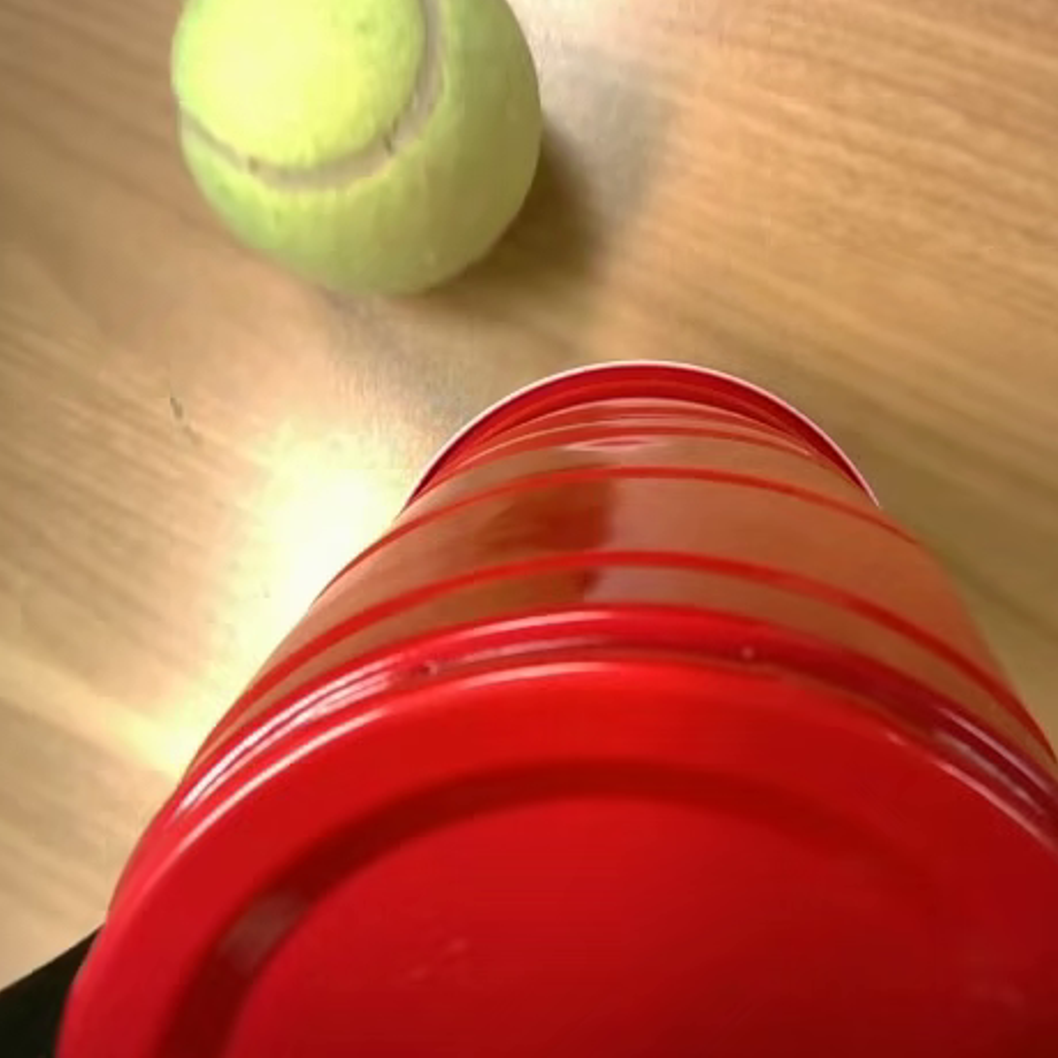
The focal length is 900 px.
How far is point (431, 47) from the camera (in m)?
0.14
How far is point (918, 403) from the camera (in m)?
0.18
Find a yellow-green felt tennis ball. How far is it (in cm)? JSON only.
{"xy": [357, 90], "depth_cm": 13.5}
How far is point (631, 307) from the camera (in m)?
0.19
